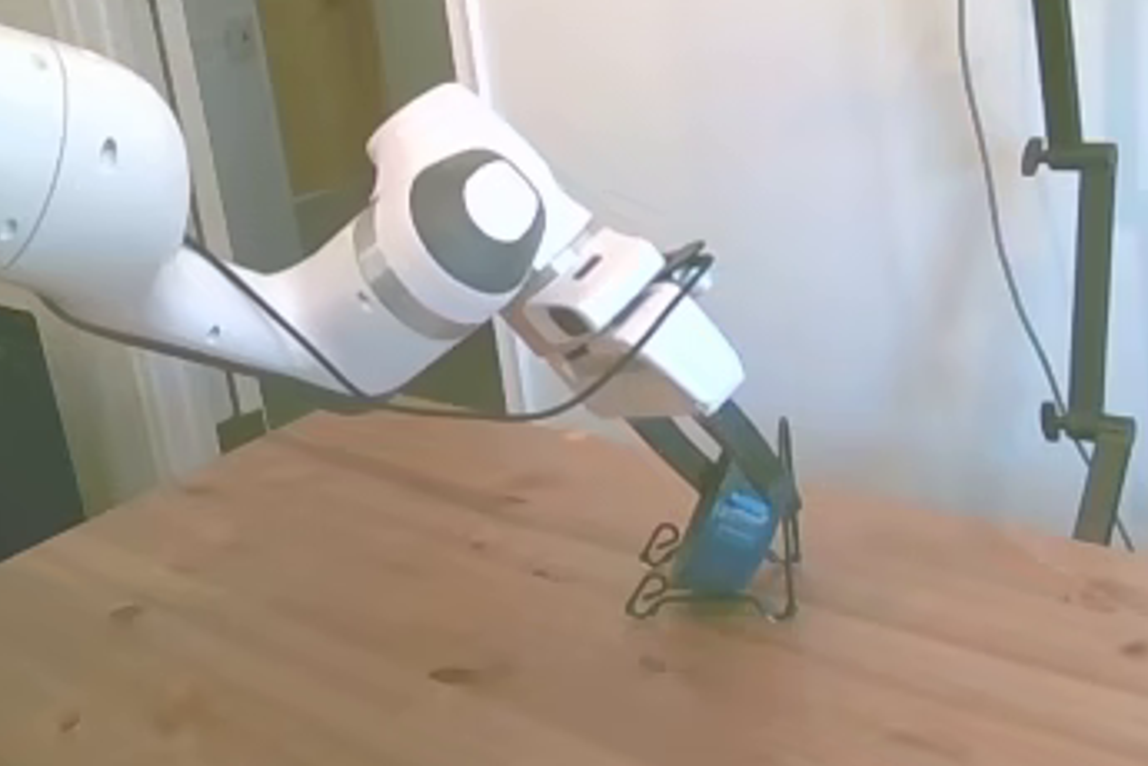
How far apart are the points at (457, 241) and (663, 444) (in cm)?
26.4
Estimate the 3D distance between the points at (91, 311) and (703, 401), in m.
0.34
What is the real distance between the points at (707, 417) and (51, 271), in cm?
39.6
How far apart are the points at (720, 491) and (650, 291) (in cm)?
19.9
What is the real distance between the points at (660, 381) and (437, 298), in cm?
15.3
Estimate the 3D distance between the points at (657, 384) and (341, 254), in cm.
20.5
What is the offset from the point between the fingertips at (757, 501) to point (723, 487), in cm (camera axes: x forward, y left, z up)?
3.7, 1.7, 0.2
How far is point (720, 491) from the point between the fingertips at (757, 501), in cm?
4.1
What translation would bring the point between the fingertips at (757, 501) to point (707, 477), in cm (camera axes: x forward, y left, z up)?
3.4, 2.9, 0.9
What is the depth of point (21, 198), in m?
0.53
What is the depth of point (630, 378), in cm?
82.0
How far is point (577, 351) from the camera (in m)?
0.83
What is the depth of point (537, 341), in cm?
82.3
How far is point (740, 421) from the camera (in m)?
0.81
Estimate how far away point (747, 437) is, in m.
0.81
